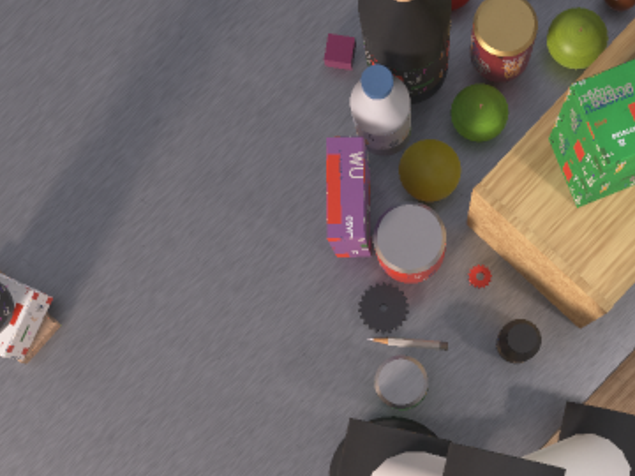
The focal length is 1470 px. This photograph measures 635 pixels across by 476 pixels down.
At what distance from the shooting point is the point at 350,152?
144.6 centimetres

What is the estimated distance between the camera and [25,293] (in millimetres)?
1522

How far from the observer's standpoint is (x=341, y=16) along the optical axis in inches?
64.28

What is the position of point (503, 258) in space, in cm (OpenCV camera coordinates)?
(20.1, 2.2, 158.5)

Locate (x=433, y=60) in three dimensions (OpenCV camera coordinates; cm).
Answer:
(11.4, -17.5, 145.8)

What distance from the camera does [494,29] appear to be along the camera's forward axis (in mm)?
1494

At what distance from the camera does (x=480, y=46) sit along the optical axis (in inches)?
59.16

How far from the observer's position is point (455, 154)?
1.560 m

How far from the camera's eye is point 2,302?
1482mm

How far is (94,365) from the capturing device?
5.265 ft

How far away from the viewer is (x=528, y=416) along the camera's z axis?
1563 millimetres

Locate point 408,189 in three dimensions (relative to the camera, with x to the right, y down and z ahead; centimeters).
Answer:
(9.6, -5.1, 156.0)
